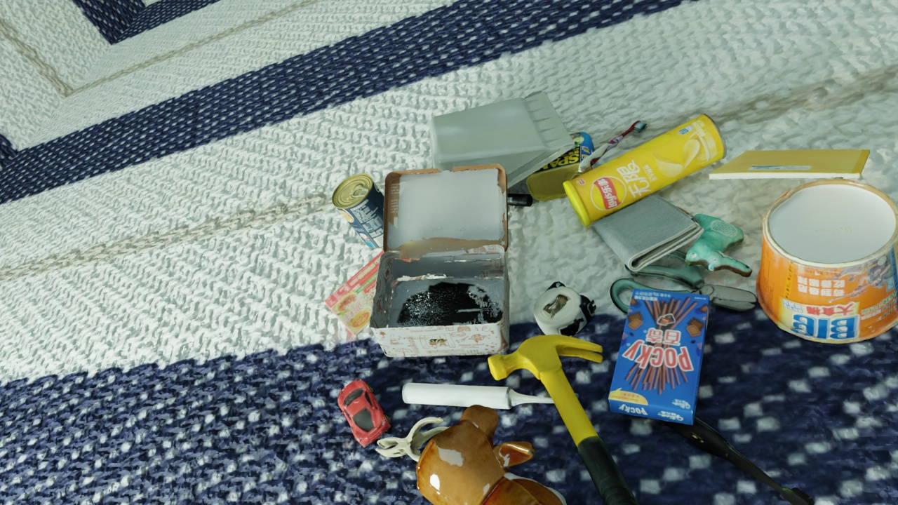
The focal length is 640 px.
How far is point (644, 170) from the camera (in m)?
0.861
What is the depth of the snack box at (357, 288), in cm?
96.9
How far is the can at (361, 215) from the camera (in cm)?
107.1
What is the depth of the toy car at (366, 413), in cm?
85.8
